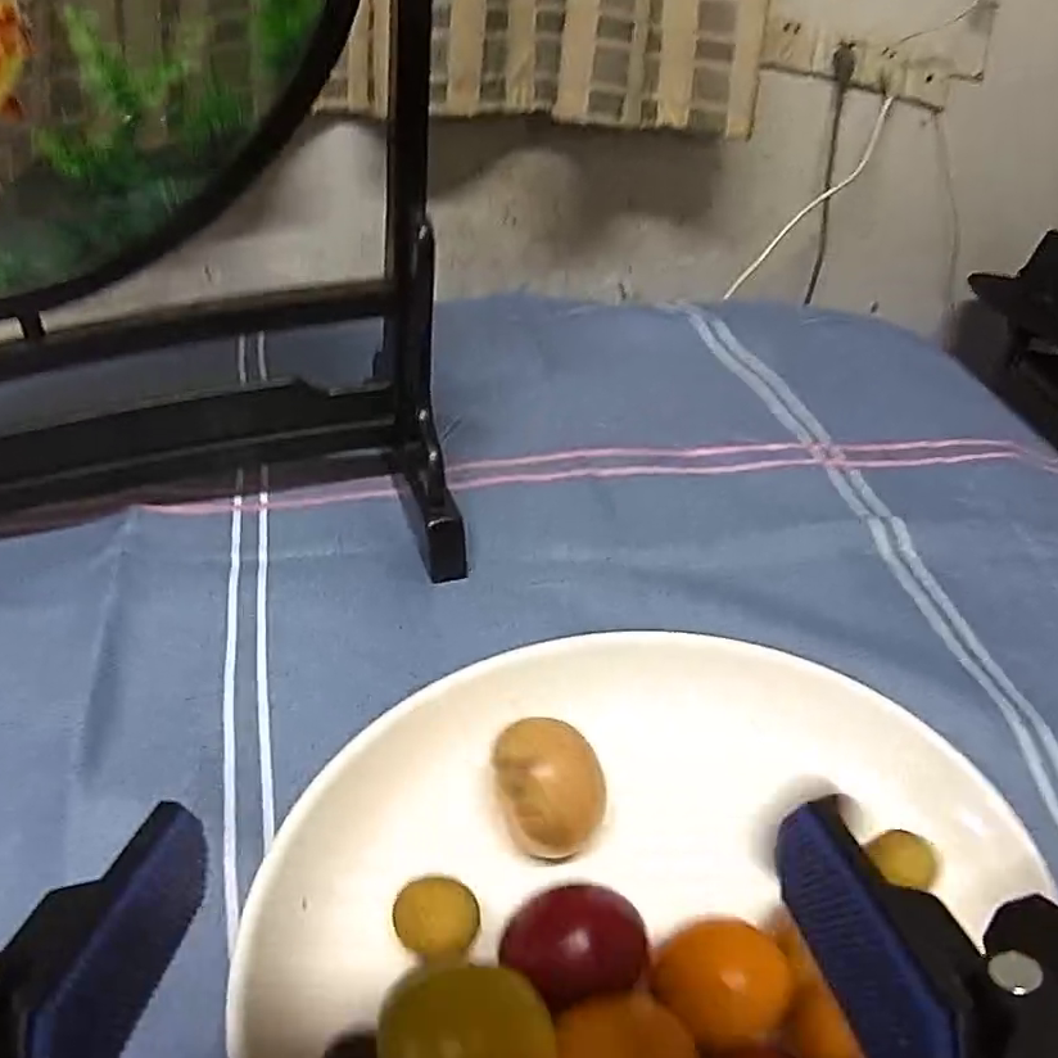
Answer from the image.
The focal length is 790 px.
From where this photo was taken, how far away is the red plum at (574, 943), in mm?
184 mm
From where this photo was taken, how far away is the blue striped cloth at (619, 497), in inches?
15 in
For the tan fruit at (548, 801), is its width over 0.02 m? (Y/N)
Y
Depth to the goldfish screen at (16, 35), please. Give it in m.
0.20 m
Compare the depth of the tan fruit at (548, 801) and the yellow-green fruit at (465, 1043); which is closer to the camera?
the yellow-green fruit
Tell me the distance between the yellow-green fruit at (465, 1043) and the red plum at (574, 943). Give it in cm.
5 cm
